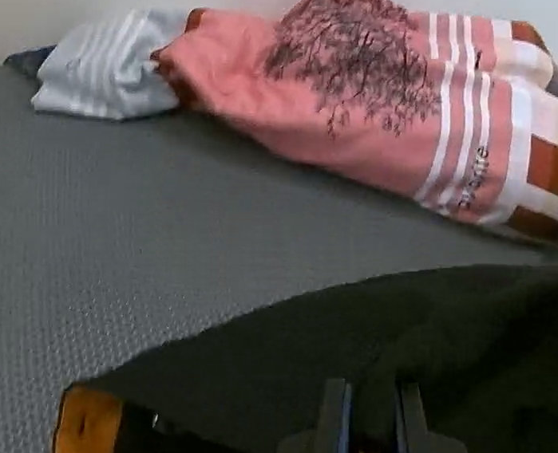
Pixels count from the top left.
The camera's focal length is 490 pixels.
Of point 260,265 and point 5,276, the one sitting further away is point 260,265.
The estimated depth of point 337,119 from the camera is 17 in.
The vector from point 5,276 to point 120,132 has a length of 8 in.
The range from the camera to point 120,132 is 18 in.
